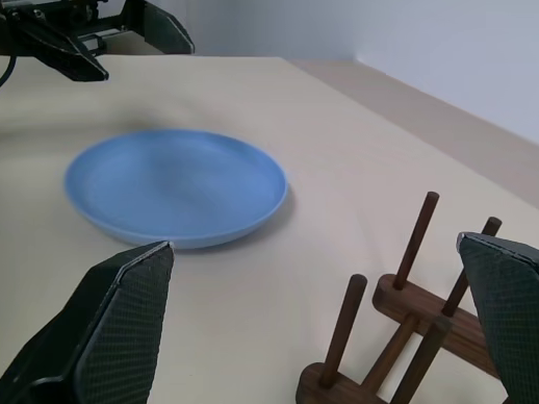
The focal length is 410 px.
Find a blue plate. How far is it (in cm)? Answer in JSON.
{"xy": [195, 188], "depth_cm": 37.4}
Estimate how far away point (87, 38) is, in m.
0.314
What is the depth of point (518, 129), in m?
0.633
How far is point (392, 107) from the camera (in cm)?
67.2
